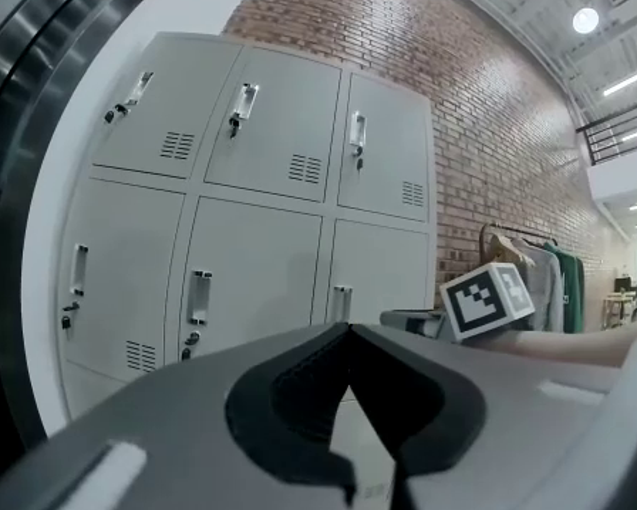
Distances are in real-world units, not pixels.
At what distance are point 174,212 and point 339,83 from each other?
513 mm

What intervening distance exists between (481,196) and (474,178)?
11.6 centimetres

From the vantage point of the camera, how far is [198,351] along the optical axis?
1.338 feet

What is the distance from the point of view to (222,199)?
0.410m

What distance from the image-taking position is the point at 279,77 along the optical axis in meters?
0.425

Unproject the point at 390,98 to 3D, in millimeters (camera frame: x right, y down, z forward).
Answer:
(202, -446, 492)

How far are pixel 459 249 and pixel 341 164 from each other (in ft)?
2.806

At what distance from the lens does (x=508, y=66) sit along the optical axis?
3.607 ft

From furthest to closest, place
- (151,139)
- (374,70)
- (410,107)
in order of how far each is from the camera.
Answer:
(374,70) > (410,107) > (151,139)

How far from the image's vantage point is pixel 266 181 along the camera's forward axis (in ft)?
1.410

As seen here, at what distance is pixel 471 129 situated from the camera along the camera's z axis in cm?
97.9

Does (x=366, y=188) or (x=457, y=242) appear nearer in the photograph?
(x=366, y=188)

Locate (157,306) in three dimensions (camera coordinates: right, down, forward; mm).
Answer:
(-321, 110, 384)

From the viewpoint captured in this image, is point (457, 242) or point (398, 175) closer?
point (398, 175)

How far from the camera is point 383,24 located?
33.26 inches

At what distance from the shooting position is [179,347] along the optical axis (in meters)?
0.400

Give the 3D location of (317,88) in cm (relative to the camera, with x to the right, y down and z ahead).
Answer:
(-1.0, -42.1, 44.8)

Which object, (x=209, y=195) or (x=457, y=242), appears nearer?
(x=209, y=195)

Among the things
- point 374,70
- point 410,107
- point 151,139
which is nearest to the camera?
point 151,139

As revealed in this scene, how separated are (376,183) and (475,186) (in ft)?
3.024

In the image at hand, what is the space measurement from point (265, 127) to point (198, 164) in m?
0.167

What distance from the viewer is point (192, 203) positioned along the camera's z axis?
395 millimetres

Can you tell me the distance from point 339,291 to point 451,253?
78.2cm
